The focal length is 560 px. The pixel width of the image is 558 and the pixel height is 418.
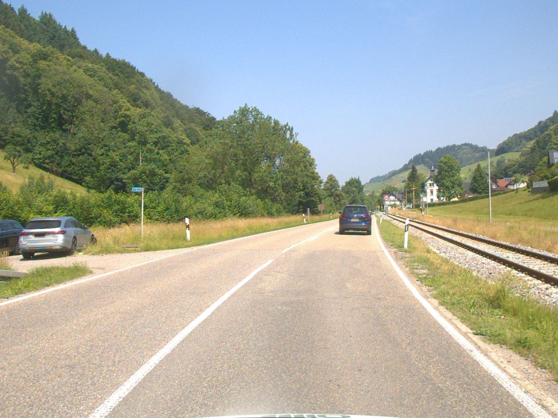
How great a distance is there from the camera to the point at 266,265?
15.4 m

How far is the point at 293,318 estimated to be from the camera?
8.26 metres

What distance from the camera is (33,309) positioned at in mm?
8540

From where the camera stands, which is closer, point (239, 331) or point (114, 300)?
point (239, 331)

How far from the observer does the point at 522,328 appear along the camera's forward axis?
24.4 feet

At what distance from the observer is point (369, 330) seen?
24.0ft

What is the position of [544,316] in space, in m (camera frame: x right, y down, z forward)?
(3.53, 1.36, 7.51)

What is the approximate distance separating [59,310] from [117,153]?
67.3m

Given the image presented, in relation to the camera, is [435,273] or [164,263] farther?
[164,263]

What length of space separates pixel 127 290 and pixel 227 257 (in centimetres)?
738

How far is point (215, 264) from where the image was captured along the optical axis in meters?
15.7

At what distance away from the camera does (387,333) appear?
7156 mm

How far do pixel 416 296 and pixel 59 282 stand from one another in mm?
6900

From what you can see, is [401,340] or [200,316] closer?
[401,340]

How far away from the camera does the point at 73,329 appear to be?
7204 millimetres

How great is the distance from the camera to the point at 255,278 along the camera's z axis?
1259 centimetres

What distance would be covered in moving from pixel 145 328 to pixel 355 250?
13911 millimetres

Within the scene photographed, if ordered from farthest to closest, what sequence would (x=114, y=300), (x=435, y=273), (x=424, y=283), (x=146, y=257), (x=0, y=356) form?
1. (x=146, y=257)
2. (x=435, y=273)
3. (x=424, y=283)
4. (x=114, y=300)
5. (x=0, y=356)

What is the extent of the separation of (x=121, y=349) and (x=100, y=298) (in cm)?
372

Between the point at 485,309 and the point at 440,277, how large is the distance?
397 centimetres

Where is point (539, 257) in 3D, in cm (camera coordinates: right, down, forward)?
(848, 151, 1838)

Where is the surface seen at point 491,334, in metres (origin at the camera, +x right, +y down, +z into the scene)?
(2.65, 1.49, 7.05)

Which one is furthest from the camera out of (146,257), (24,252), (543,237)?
(543,237)
